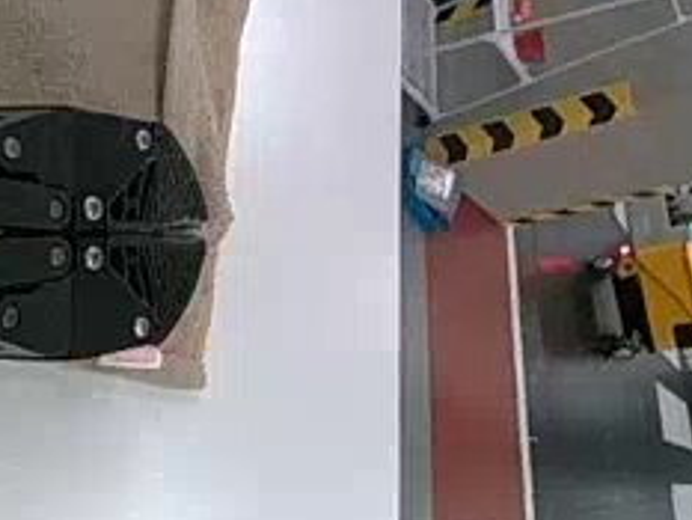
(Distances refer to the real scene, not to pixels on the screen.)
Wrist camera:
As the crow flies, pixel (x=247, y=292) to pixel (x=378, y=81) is twenty-six centimetres.
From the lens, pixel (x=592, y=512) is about three hundred sixty centimetres away.
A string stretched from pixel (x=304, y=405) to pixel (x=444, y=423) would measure two hundred one centimetres.
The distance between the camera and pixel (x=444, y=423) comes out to two hundred thirty-one centimetres.
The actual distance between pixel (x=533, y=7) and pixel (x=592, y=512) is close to two hundred seventy-nine centimetres.
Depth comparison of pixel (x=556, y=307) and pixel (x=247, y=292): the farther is pixel (x=556, y=307).
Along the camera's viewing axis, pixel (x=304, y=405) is forty-one centimetres out.
